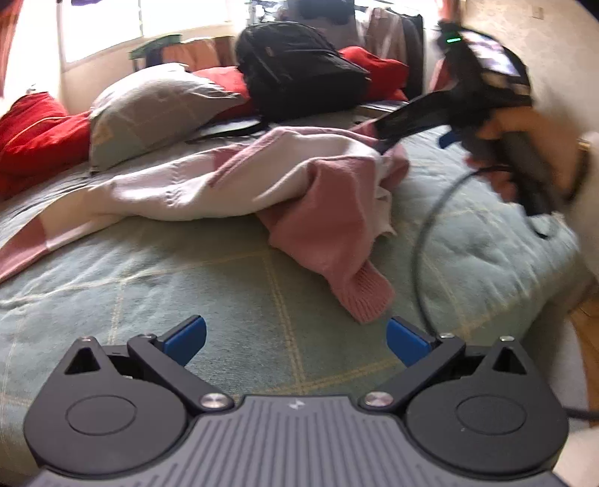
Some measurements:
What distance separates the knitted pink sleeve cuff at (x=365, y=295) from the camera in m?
about 0.220 m
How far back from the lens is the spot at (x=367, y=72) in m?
about 0.663 m
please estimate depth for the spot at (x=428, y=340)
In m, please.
about 0.094 m
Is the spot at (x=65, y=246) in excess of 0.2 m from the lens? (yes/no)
yes
